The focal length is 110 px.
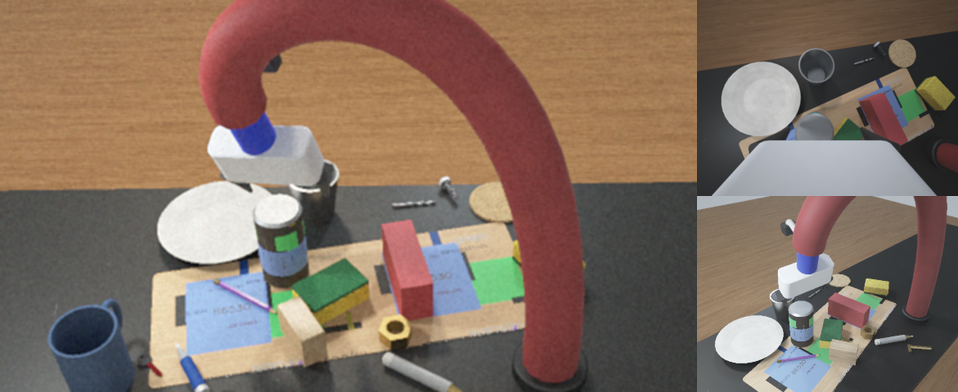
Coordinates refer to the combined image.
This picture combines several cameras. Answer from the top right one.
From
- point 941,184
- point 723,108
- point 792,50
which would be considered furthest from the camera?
point 792,50

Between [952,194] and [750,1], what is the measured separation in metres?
2.04

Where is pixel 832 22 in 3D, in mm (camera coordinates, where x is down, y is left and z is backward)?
(-898, -61, -1330)

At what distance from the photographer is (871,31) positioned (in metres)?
1.38

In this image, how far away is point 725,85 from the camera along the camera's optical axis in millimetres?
270

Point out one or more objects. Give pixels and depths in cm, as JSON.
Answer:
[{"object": "plate", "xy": [760, 99], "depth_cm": 29.1}, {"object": "cup", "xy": [816, 65], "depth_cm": 31.3}, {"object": "sponge", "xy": [847, 131], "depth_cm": 27.7}, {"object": "bolt", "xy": [879, 47], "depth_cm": 33.8}, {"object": "block", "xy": [883, 118], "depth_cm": 26.1}, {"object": "can", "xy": [814, 128], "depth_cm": 18.5}]

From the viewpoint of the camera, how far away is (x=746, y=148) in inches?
11.01

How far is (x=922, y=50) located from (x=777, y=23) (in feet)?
4.65

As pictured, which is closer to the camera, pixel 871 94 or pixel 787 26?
pixel 871 94

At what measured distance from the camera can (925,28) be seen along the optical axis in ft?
4.83

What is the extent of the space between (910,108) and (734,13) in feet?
5.90

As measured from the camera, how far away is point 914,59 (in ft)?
1.17

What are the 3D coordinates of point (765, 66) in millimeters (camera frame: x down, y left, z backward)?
(-80, 159, -289)

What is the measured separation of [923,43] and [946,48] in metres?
0.09

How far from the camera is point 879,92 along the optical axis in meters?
0.34

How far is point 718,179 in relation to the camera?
10.52 inches

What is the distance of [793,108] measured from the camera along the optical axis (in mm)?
287
